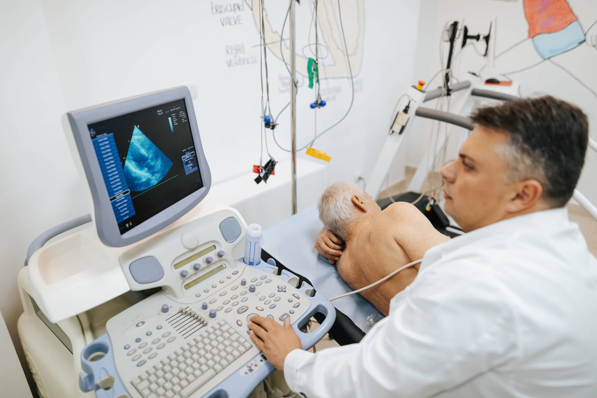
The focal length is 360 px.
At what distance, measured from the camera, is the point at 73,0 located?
4.05ft

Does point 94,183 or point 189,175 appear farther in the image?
point 189,175

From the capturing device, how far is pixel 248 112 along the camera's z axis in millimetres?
1936

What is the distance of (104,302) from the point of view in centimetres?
105

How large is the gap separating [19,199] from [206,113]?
0.84 metres

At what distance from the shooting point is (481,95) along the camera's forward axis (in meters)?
2.49

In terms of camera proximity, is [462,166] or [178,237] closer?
[462,166]

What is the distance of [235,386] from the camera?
2.67ft

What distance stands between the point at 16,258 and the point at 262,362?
3.20 ft

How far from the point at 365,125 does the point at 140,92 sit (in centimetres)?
184

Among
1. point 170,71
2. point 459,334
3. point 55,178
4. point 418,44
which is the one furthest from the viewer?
point 418,44

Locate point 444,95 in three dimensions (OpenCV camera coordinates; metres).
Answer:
(0.91, -0.64, 2.23)

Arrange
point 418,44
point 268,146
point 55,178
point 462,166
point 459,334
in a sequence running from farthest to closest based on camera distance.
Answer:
point 418,44 > point 268,146 > point 55,178 > point 462,166 > point 459,334

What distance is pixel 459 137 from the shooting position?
2572 mm

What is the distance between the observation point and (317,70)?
1.84 metres

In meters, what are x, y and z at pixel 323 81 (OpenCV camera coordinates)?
(0.16, -0.76, 2.33)

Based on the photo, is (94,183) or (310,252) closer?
(94,183)

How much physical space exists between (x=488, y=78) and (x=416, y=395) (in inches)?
111

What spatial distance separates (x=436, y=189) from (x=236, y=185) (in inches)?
64.2

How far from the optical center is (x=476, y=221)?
77 centimetres

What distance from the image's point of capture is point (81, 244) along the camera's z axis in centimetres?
106

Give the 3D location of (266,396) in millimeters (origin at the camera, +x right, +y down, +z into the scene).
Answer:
(-104, 635, 1153)

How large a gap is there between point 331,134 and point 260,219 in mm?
1035
